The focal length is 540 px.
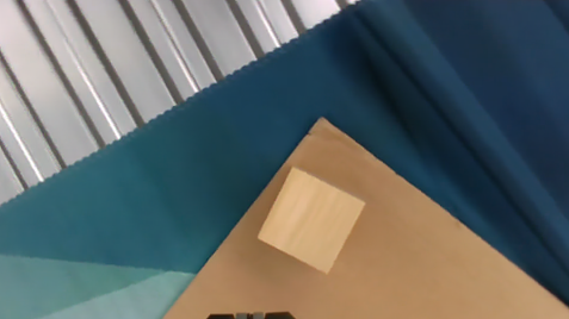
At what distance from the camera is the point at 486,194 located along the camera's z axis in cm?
45.2

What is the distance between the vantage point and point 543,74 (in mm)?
455

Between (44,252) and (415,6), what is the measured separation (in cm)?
38.2

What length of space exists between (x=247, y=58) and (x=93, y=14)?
0.449 feet

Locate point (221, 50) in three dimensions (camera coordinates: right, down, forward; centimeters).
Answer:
(-5.4, -9.2, 45.9)

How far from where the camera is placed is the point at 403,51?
0.414 m

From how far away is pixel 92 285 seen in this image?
0.468 metres

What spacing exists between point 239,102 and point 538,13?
0.252 metres

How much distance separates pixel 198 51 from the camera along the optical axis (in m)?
0.459

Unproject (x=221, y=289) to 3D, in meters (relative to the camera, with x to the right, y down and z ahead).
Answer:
(-0.055, 0.114, 0.462)

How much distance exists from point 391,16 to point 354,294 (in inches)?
8.94

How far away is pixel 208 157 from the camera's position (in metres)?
0.461

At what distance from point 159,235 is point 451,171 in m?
0.254

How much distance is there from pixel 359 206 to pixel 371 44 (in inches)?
5.44

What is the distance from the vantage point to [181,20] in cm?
45.8

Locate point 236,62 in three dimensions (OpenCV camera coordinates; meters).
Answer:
(-0.041, -0.082, 0.459)

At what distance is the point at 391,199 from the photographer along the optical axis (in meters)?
0.456

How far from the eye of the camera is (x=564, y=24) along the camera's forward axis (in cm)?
45.4
